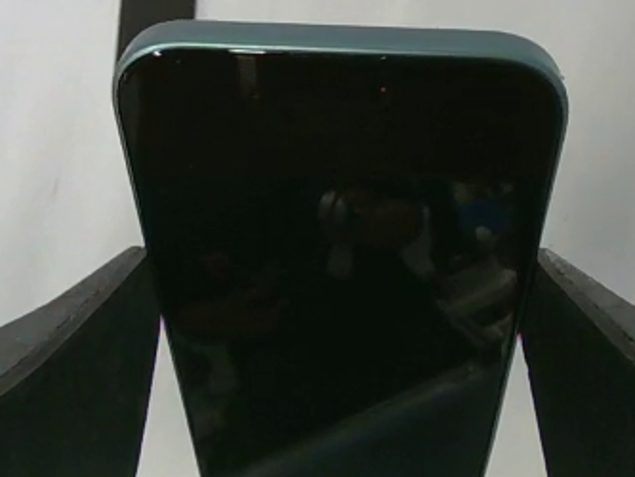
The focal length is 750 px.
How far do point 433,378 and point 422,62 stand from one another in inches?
2.76

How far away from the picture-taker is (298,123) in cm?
11.7

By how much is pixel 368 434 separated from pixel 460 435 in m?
0.020

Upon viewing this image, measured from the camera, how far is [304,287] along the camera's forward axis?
140mm

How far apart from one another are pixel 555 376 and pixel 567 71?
0.941 ft

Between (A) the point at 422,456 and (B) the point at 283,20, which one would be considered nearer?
(A) the point at 422,456

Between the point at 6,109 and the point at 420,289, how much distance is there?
1.909 ft

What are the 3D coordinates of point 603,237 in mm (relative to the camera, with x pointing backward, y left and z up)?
(-355, -138, 1)

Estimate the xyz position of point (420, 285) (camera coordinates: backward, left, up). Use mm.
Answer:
(-137, -19, -8)

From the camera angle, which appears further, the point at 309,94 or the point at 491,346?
the point at 491,346

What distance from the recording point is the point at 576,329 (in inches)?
4.43

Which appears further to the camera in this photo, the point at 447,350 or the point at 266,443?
the point at 266,443

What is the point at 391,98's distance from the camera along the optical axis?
112 millimetres

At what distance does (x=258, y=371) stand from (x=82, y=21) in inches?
20.28

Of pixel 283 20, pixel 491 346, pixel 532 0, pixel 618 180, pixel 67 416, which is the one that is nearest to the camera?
pixel 67 416

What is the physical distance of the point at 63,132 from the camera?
1.927 ft

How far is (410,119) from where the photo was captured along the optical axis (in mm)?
114

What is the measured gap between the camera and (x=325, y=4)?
1.527 ft

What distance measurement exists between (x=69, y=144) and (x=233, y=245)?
486 millimetres

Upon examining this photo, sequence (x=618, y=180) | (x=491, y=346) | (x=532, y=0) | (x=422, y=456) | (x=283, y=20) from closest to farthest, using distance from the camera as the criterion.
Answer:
(x=491, y=346), (x=422, y=456), (x=618, y=180), (x=532, y=0), (x=283, y=20)

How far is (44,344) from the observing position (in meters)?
0.097

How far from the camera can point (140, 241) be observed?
1.723ft

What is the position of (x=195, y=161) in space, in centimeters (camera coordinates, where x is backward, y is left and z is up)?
(-12.3, 2.0, 1.3)
